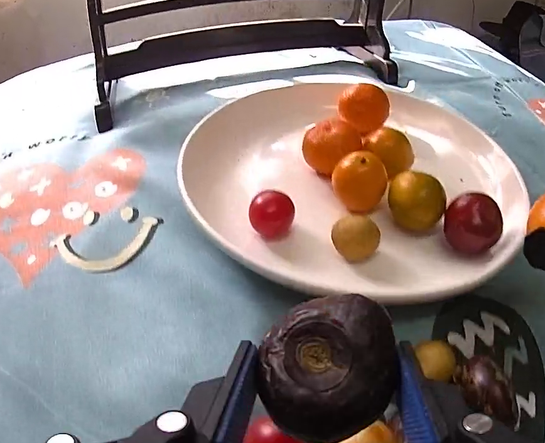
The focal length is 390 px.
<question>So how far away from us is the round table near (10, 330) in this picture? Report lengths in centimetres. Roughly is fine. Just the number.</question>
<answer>19</answer>
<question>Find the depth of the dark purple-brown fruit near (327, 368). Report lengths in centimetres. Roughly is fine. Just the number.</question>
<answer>10</answer>
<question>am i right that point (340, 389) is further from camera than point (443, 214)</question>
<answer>no</answer>
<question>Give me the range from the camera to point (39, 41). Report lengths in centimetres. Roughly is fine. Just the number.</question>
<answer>81</answer>
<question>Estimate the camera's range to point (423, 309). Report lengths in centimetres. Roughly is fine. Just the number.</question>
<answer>21</answer>
